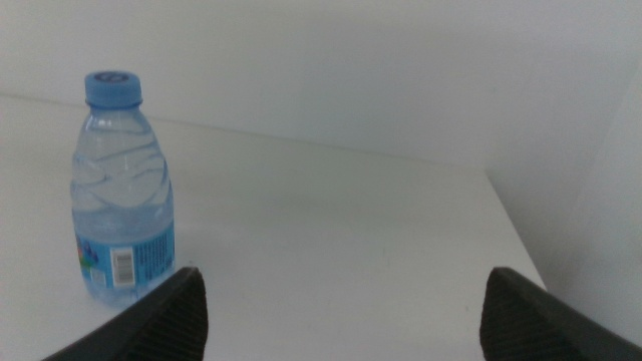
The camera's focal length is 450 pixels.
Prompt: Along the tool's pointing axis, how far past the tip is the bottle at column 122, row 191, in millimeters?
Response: Looks like 171 mm.

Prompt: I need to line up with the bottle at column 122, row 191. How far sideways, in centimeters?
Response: Just about 13.4 cm left.

